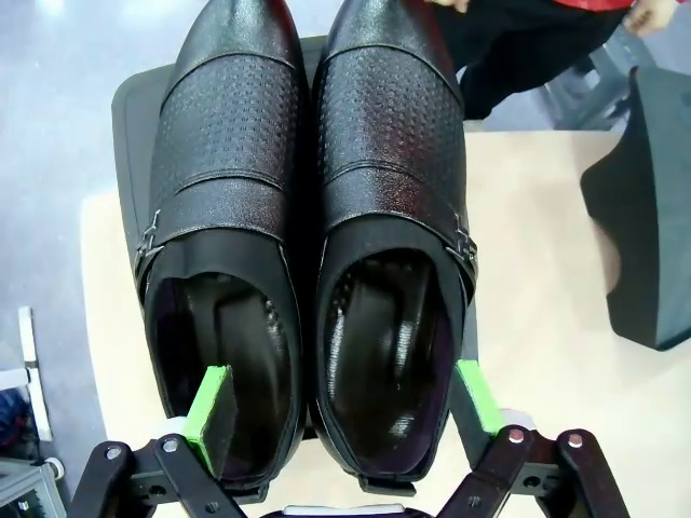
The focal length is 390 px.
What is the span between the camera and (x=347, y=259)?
13.2 centimetres

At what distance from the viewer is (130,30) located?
1.261 meters

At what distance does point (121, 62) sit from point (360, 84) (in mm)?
1590

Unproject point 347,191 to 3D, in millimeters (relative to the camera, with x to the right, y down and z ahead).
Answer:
(1, -28, 146)

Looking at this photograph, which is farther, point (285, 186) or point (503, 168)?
point (503, 168)

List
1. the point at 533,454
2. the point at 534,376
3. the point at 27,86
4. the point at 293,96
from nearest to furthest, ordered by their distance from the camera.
the point at 533,454 → the point at 293,96 → the point at 534,376 → the point at 27,86

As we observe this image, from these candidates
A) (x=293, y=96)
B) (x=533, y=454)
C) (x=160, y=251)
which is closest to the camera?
(x=533, y=454)

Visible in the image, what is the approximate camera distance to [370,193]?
5.59 inches

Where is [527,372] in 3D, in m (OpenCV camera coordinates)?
(0.162, 0.096, 0.313)

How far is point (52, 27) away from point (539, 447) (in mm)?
2244

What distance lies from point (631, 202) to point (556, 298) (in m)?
0.113

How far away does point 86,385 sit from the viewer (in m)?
1.130

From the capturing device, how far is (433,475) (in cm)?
29.7

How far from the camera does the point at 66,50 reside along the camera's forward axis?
1246mm

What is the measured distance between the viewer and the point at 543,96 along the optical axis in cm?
125.7

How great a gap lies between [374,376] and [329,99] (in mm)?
125

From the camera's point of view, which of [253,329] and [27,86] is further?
[27,86]

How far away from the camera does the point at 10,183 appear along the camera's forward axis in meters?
1.184

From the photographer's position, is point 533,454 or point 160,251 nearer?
point 533,454

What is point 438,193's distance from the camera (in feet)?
0.507

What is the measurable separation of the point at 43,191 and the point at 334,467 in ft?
5.071

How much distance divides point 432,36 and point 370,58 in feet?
0.139

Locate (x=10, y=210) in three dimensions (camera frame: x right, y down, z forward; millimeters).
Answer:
(-1376, -222, 1175)
